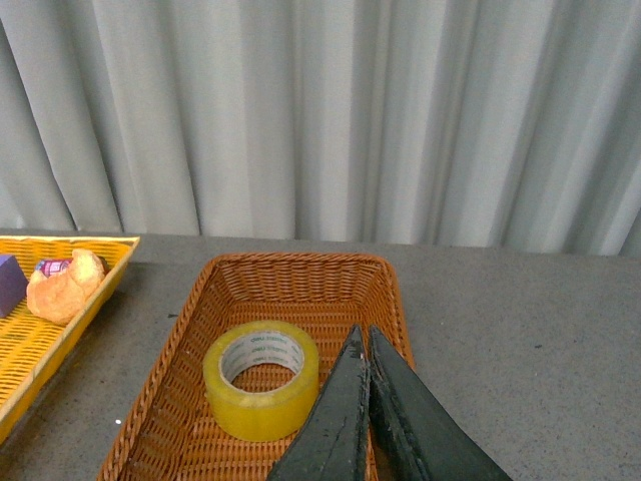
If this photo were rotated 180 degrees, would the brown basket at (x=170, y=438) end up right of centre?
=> yes
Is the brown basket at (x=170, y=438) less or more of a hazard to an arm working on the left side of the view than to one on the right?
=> more
